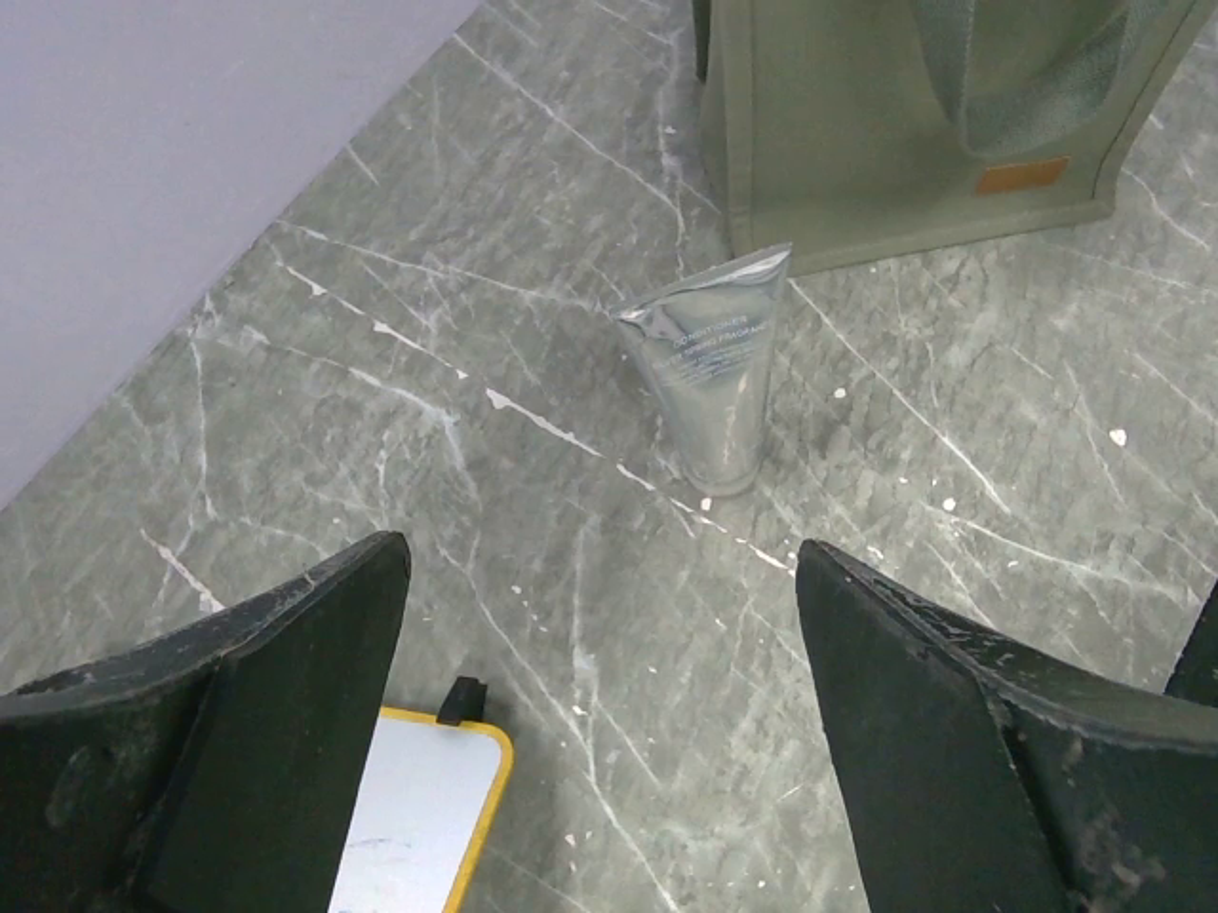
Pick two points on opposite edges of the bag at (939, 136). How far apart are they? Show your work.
True size ≈ 25.9 cm
Opposite edges: (703, 136), (1133, 136)
Size in pixels = 1133 - 703 = 430 px
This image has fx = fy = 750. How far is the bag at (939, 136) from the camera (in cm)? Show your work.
Depth = focal length × true size / size in pixels = 750 × 25.9 / 430 = 45.2 cm
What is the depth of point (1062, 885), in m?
0.067
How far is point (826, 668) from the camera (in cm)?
13.2
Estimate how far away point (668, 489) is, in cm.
47.1
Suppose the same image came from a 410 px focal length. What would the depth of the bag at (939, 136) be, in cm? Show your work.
Depth = focal length × true size / size in pixels = 410 × 25.9 / 430 = 24.7 cm
